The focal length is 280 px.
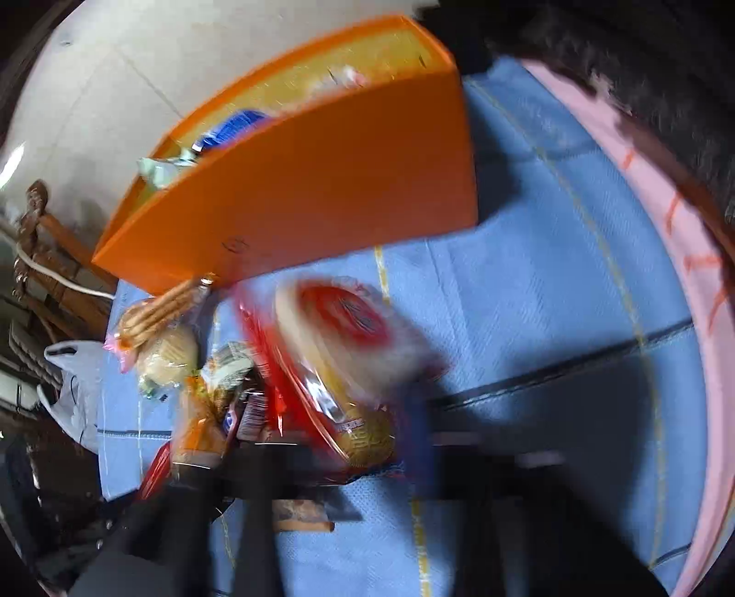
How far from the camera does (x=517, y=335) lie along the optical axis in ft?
0.464

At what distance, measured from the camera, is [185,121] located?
24.2 cm

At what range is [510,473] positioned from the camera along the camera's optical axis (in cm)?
6.1

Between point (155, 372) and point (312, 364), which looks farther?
point (155, 372)

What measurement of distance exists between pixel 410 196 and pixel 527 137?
153 millimetres

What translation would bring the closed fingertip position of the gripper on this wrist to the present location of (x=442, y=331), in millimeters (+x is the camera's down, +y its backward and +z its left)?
(-25, -29, -41)

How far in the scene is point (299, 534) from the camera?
0.138m

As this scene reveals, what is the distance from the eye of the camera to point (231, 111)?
249 millimetres

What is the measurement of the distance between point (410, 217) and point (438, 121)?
6.8 centimetres

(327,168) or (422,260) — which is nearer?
(327,168)

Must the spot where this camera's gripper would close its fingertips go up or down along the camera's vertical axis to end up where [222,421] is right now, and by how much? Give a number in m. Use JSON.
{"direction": "down", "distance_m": 0.027}

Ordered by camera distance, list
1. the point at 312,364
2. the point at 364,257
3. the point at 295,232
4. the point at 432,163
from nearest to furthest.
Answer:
the point at 312,364 < the point at 432,163 < the point at 295,232 < the point at 364,257

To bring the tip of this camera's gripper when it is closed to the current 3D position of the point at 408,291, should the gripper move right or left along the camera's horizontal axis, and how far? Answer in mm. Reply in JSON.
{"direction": "right", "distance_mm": 23}

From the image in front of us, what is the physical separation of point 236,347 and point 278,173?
0.116 metres

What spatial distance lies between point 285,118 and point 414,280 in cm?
12.0

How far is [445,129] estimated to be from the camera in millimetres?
103

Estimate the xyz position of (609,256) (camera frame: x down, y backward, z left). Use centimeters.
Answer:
(-3.6, -13.2, -15.7)

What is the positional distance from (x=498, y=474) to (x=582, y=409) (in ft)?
0.311

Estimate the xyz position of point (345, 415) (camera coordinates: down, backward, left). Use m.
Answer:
(0.035, -0.090, 0.008)

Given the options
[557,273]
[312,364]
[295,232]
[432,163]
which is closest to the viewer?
[312,364]

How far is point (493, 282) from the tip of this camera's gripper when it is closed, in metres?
0.095

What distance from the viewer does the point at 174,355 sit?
0.618 ft

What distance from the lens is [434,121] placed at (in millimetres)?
100

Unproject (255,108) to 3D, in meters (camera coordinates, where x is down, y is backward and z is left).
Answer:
(-0.242, -0.252, 0.135)

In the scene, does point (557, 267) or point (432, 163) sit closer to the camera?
point (432, 163)

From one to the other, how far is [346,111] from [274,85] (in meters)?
0.237

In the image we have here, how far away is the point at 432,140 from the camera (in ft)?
0.359
